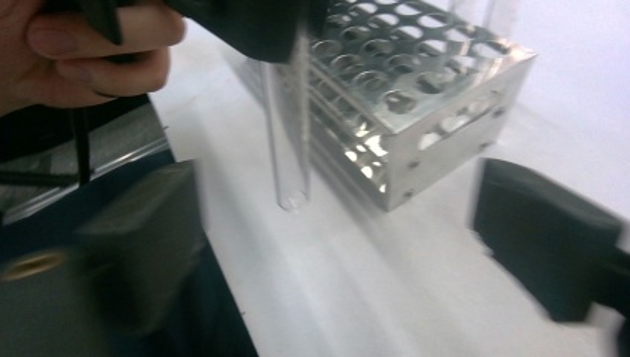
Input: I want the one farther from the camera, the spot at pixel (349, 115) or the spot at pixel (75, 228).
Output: The spot at pixel (75, 228).
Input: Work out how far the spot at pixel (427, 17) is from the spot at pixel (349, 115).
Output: I get 93 millimeters.
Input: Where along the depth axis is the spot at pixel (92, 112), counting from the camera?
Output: I'd estimate 1241 millimeters.
